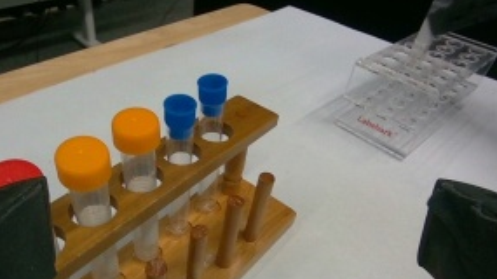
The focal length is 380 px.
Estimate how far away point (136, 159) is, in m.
0.169
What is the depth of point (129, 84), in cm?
43.0
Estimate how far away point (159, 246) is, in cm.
25.1
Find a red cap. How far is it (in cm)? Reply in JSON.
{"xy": [11, 171], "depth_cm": 12.6}
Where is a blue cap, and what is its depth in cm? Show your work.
Location: (180, 105)
Endpoints: (180, 95), (180, 138)
Size in the image = 138 - 95 = 43 px
True size ≈ 2.1 cm
Distance = focal length * true size / size in the image = 380 * 2.1 / 43 = 18.6 cm
